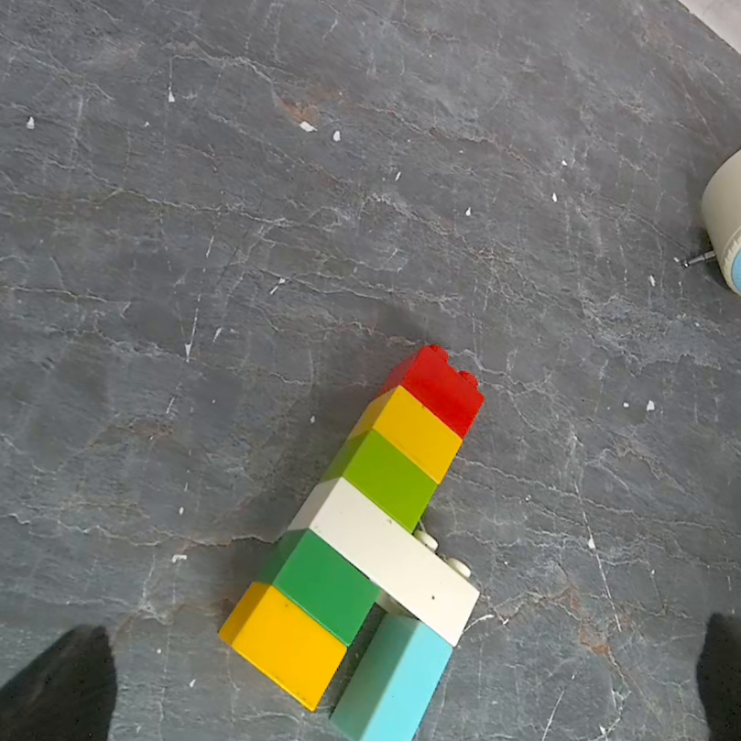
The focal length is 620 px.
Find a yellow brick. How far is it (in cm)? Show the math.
Pixel: (273, 634)
Edges: (238, 605), (330, 680)
Size in the image = √((330 − 238)² + (680 − 605)²) = 119 px
Real size ≈ 3.5 cm
Distance = focal length × real size / size in the image = 620 × 3.5 / 119 = 18.2 cm
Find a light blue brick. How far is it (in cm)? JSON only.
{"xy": [395, 680], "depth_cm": 19.7}
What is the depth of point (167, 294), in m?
0.235
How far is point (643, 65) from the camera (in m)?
0.406
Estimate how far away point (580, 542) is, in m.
0.277
